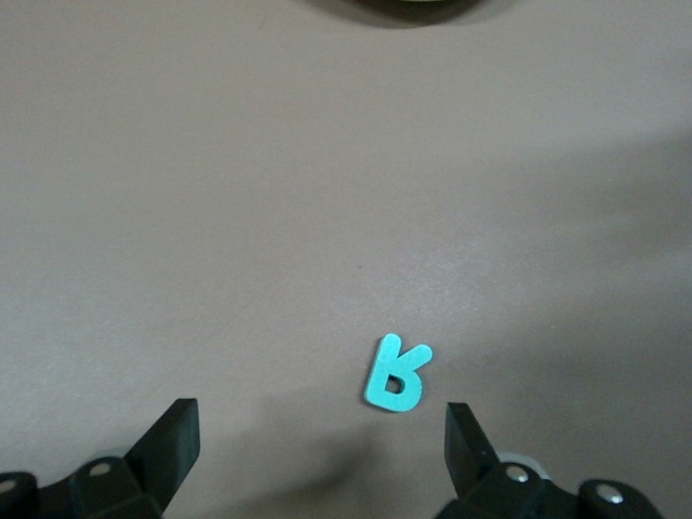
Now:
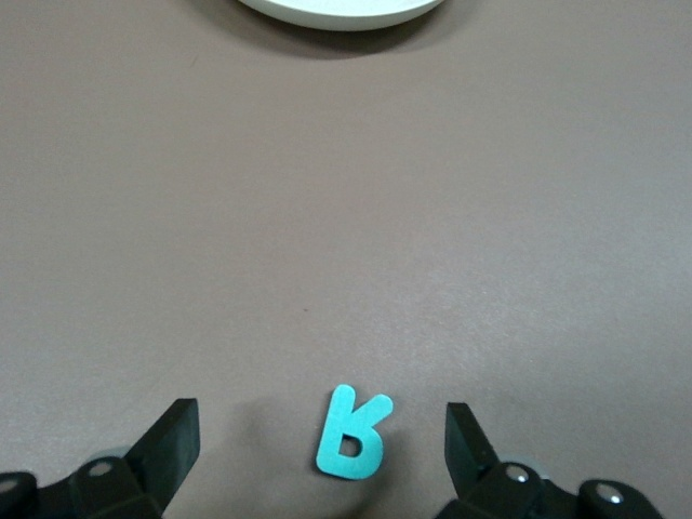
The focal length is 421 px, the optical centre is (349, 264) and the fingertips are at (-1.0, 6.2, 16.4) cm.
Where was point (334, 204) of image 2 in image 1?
[387, 172]
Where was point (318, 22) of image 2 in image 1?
out of view
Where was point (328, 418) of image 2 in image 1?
[377, 361]
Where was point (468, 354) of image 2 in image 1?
[499, 316]
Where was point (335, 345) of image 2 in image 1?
[385, 299]
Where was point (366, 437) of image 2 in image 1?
[408, 378]
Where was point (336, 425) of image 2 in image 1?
[384, 367]
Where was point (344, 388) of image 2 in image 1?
[391, 337]
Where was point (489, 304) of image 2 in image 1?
[520, 274]
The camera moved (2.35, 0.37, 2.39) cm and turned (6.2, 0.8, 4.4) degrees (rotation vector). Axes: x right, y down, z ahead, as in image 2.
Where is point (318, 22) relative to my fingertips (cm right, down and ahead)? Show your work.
In image 1: out of view, so can't triangulate
Estimated depth ~ 23.9 cm
Right of the camera ~ -1.8 cm
Down from the camera ~ -13.9 cm
From the fingertips = (right, down, depth) - fingertips = (-1.8, -13.9, 23.9) - (-1.0, 6.2, 16.4) = (-0.8, -20.1, 7.5) cm
Would the fingertips close on that exact spot? no
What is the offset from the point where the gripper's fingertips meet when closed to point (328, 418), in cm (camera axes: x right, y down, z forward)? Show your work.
In image 1: (377, 361)
Lens distortion: small
Corrected for the turn = (377, 361) rotated by (-6.2, -0.8, -4.4) degrees = (381, 408)
Parallax in x = 381 - 328 = 53 px
Pixels from centre = 381 - 349 = 32 px
Depth = (focal length * move right - pixels from centre * move ahead) / parallax = (421 * 2.35 - 32 * 2.39) / 53 = (989.35 - 76.48) / 53 = 912.87 / 53 = 17.2 cm
Right of the camera = (x - centre x) * depth / focal length = (328 - 349) * 17.2 / 421 = -0.9 cm
Down from the camera = (y - centre y) * depth / focal length = (418 - 264) * 17.2 / 421 = 6.3 cm
From the fingertips = (right, down, depth) - fingertips = (-0.9, 6.3, 17.2) - (-1.0, 6.2, 16.4) = (0.1, 0.1, 0.8) cm
Would the fingertips close on that exact spot? maybe
